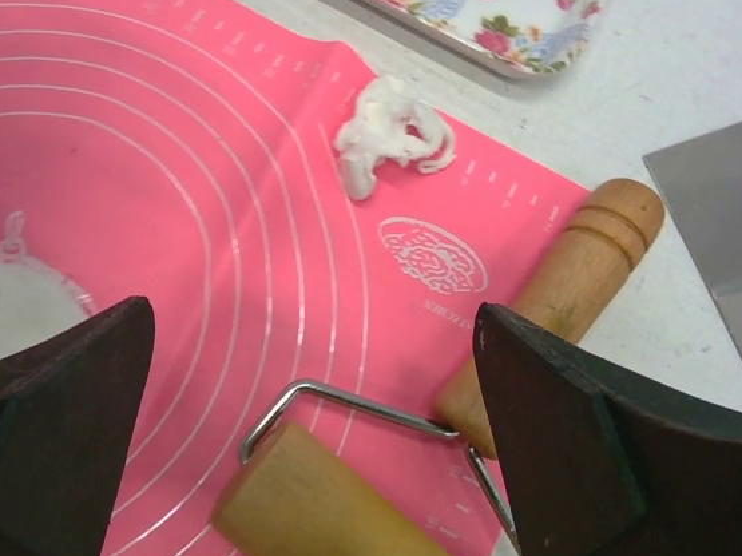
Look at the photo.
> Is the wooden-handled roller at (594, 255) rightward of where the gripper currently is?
yes
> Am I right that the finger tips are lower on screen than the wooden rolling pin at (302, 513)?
no
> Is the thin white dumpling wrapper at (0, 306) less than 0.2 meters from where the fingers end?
yes
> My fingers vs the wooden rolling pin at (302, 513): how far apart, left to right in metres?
left: 0.003 meters
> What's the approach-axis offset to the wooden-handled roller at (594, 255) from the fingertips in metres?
0.045 meters
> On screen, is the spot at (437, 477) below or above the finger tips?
below
